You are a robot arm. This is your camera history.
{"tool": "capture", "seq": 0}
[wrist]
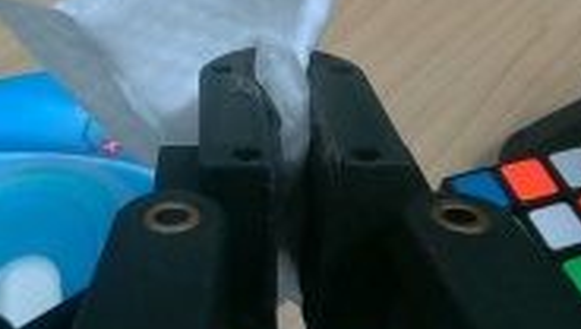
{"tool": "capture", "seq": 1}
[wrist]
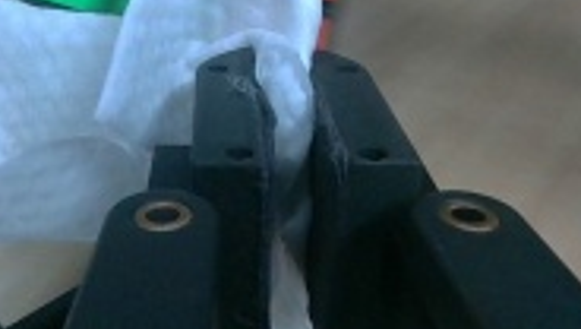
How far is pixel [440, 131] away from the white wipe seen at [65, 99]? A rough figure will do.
5 inches
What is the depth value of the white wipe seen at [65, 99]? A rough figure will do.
3 inches
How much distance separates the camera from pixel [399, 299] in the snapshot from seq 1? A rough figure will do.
3 inches
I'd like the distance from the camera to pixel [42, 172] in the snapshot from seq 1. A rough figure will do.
4 inches
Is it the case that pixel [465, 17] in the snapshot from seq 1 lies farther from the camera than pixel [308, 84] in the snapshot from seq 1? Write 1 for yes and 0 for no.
1
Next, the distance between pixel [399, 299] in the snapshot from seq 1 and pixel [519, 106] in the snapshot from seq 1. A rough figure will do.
5 inches
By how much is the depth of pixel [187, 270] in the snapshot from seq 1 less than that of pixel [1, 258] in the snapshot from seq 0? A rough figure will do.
5 inches
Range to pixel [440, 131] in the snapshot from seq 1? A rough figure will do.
7 inches
